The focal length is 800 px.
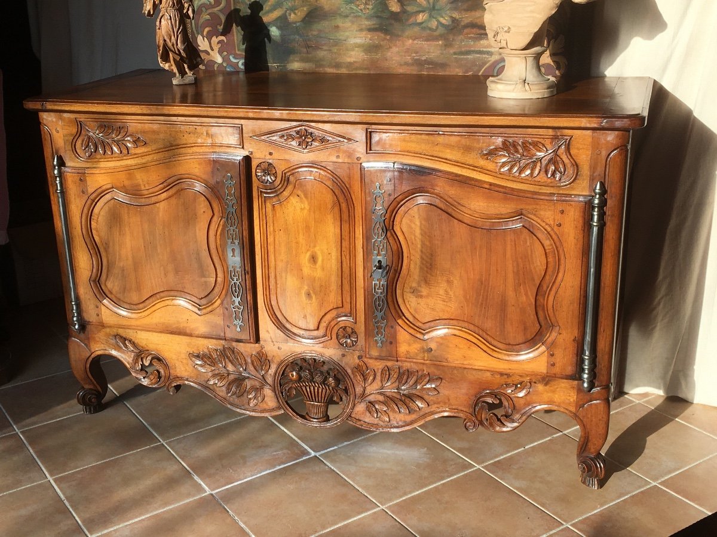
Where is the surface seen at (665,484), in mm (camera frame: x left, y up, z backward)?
(-821, -577, -2133)

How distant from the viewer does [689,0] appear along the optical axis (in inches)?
88.6

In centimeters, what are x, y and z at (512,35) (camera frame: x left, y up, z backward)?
(-38, 57, -196)

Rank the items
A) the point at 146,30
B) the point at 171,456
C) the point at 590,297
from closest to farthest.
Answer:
the point at 590,297 → the point at 171,456 → the point at 146,30

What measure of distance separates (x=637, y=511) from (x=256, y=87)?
5.03 feet

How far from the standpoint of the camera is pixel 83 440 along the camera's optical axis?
238 cm

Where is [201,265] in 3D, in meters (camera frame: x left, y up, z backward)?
(0.43, 0.01, -2.20)

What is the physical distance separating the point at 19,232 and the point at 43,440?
1.18m

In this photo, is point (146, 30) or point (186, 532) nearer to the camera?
point (186, 532)

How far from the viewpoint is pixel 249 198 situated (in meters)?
2.10

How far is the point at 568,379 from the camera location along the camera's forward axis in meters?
2.02

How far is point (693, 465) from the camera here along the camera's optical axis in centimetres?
222

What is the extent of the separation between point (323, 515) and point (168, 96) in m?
1.18

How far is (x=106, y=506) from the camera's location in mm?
2072

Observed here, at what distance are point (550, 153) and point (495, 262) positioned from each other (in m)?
0.30

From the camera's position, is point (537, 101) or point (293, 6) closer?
point (537, 101)

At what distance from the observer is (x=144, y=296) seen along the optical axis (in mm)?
2299

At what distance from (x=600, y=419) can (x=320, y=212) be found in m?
0.89

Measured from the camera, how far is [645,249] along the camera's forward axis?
98.4 inches

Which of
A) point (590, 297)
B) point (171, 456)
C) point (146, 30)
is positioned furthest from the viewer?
point (146, 30)

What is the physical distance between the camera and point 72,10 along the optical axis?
3.23 m

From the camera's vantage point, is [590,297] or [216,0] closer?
[590,297]

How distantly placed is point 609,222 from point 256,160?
890mm
